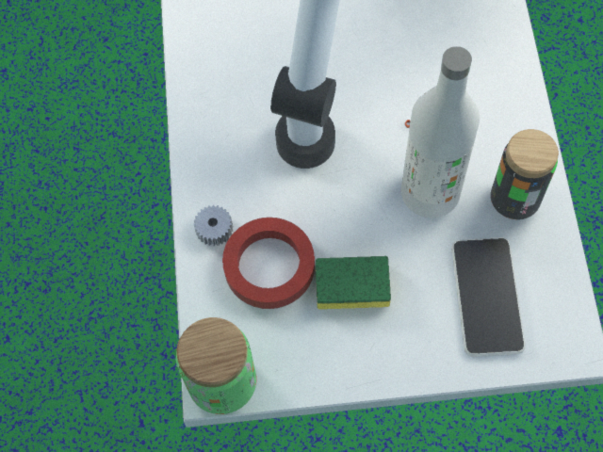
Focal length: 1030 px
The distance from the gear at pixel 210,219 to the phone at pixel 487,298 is 0.4 m.
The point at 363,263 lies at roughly 1.3 m from the camera.
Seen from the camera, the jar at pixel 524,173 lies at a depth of 1.2 m.
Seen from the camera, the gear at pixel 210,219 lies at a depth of 1.3 m.
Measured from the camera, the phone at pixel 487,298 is 1.2 m away.
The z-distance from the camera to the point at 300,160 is 1.3 m.
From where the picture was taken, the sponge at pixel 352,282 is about 1.2 m away.
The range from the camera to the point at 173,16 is 1.4 m.
